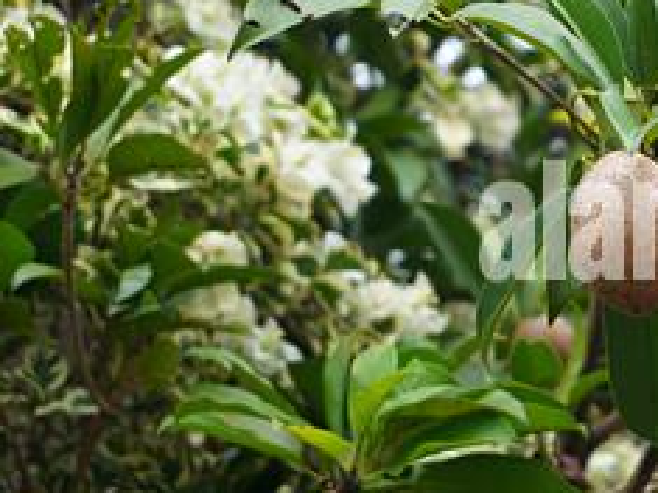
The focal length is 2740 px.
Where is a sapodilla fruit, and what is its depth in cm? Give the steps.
Position in the image: (628, 233)
Endpoints: (620, 152), (637, 315)
Apparent span = sqrt((637 - 620)^2 + (315 - 152)^2) = 164 px
Physical span: about 6.3 cm
Depth = focal length * physical span / apparent span = 2740 * 6.3 / 164 = 105.3 cm
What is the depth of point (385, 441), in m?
1.239
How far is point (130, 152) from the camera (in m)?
1.334
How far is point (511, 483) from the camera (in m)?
1.249
